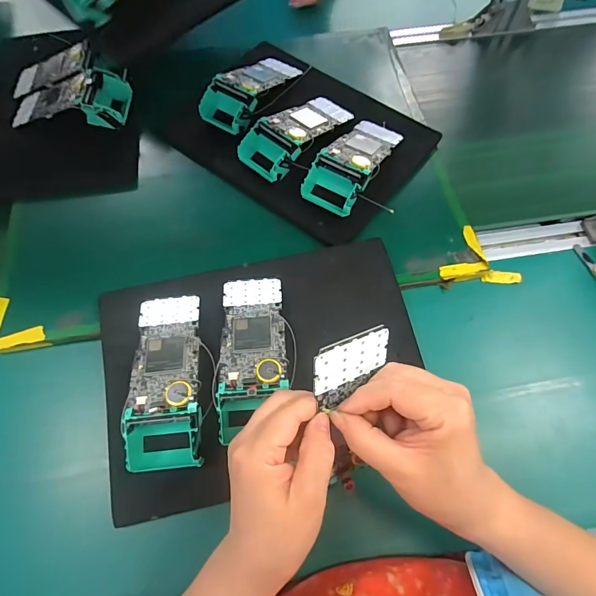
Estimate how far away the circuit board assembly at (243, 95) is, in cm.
55.5
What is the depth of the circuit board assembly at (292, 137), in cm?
51.6
